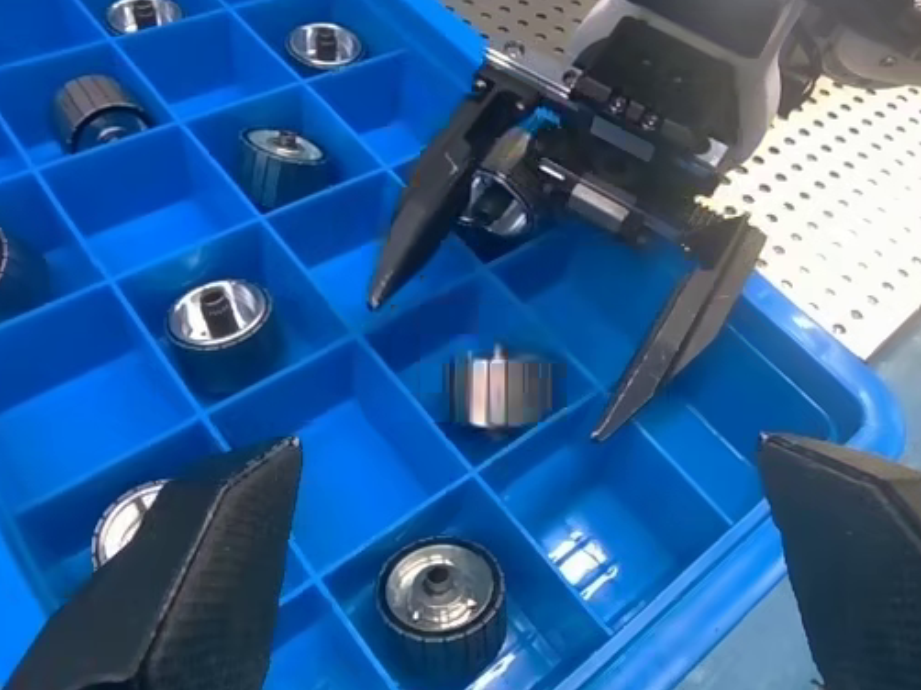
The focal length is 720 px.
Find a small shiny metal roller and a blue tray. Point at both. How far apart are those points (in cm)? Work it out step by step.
Small shiny metal roller: pixel (133, 15), depth ≈ 30.2 cm
Blue tray: pixel (635, 544), depth ≈ 22.1 cm
Offset in the image plane ≈ 28.5 cm
Depth offset = 30.2 - 22.1 = 8.1 cm
Straight-line distance = √(offset in the image plane² + depth offset²) = √(28.5² + 8.1²) = 29.6 cm
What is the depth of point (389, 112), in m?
0.311
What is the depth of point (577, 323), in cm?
26.2
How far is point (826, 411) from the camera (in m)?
0.220
